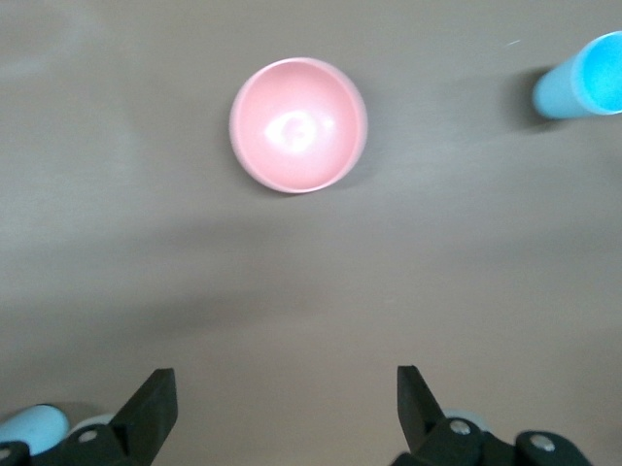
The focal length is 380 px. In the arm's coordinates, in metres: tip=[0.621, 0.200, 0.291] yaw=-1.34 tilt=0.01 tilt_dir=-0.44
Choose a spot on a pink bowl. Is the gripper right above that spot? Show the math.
Pink bowl: pixel (299, 124)
Going straight down, the gripper lands at: (300, 257)
Gap right in the image ≈ 0.001 m
Gap up in the image ≈ 0.154 m
Image right, in the arm's axes = (cos(yaw), sin(yaw)) = (cos(-1.34), sin(-1.34)) = (0.229, -0.973)
Image up, in the arm's axes = (-sin(yaw), cos(yaw)) = (0.973, 0.229)
Move = gap right * image right + gap up * image up = 0.001 * (0.229, -0.973) + 0.154 * (0.973, 0.229) = (0.150, 0.034) m
Goal = tip + move = (0.621, 0.200) + (0.150, 0.034) = (0.771, 0.234) m
Distance to move = sqrt(0.150^2 + 0.034^2) = 0.154 m
Lined up (within 0.02 m)? 0.154 >= 0.02, so no
